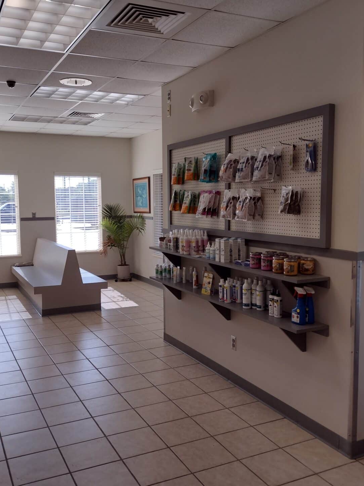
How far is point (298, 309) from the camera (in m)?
3.126
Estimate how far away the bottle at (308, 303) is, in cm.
314.4
